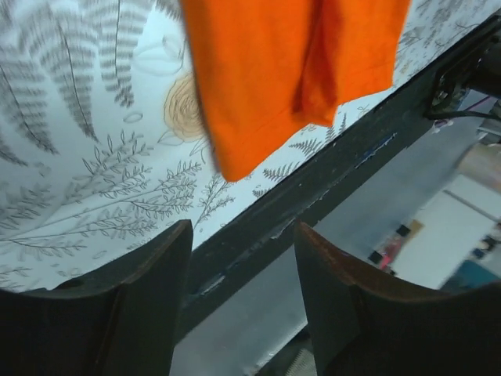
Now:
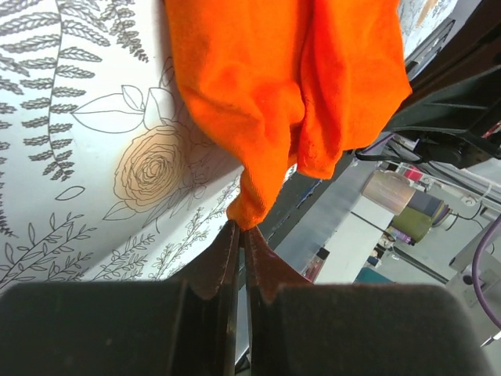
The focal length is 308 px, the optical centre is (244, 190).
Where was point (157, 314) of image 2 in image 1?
on the gripper
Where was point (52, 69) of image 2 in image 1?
[115, 27]
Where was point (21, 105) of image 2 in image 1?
[98, 52]
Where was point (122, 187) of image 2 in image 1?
[170, 118]
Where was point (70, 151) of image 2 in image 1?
[131, 86]
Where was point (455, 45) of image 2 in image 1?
moved
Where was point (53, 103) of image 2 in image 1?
[117, 51]
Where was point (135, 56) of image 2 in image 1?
[171, 16]
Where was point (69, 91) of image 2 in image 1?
[127, 42]
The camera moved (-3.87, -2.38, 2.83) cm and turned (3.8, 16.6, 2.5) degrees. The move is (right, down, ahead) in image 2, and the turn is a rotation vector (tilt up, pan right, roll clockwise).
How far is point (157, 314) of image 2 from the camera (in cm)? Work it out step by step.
Same point in image 1: it moves with the camera, so can't triangulate
Estimated depth ≈ 3.6 cm
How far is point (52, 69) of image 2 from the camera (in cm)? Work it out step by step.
Same point in image 1: (115, 27)
Lens distortion: small
Corrected for the turn = (115, 27) rotated by (-3.8, -16.6, -2.5) degrees = (-9, 33)
Shift in x = -9 - 52 = -61 px
Pixels from centre = -9 - 244 = -253 px
Depth = (focal length × move right - pixels from centre × move ahead) / shift = (308 × (-3.87) - (-253) × 2.83) / (-61) = (-1191.96 - (-715.99)) / (-61) = -475.97 / (-61) = 7.8 cm
